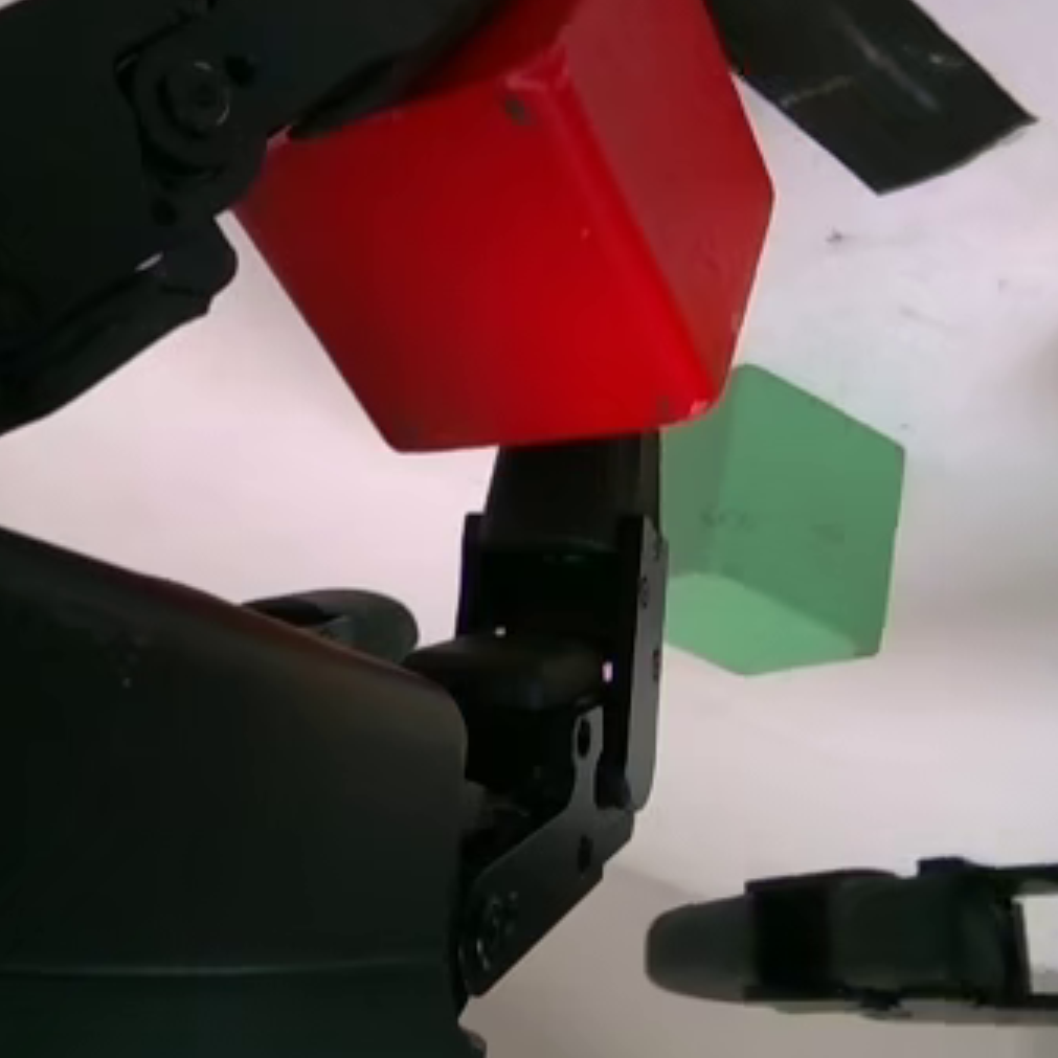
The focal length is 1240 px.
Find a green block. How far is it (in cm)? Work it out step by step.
Pixel: (777, 485)
Edges: (783, 381), (783, 670)
Apparent size = 670 - 381 = 289 px
True size: about 6.4 cm
Depth = focal length * true size / apparent size = 1240 * 6.4 / 289 = 27.5 cm
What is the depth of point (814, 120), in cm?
19.6
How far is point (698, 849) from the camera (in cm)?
70.5
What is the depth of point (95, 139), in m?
0.088
